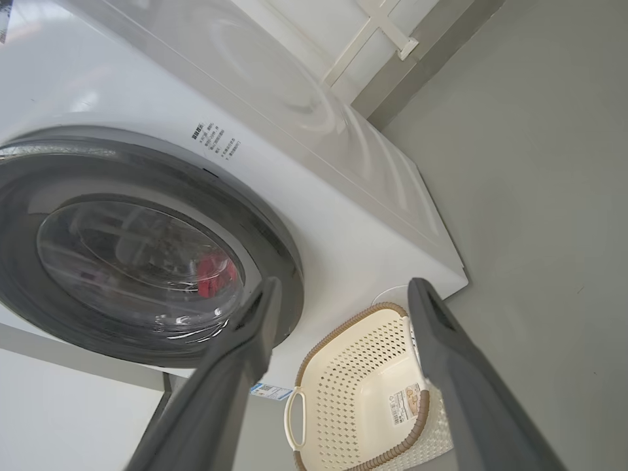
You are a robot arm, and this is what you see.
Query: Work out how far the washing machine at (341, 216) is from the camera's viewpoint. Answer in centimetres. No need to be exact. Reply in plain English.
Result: Along the camera's viewing axis, the washing machine at (341, 216) is 45cm out.
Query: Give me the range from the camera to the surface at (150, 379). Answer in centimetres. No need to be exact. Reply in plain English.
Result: In this image, the depth of the surface at (150, 379) is roughly 175cm.
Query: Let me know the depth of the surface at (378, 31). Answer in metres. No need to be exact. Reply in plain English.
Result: The distance from the camera to the surface at (378, 31) is 1.05m.
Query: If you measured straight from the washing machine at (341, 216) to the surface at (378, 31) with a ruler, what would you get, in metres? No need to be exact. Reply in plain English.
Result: The washing machine at (341, 216) and the surface at (378, 31) sit about 0.91m from each other.
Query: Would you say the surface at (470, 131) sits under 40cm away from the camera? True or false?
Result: false
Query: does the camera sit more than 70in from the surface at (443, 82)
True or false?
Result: false
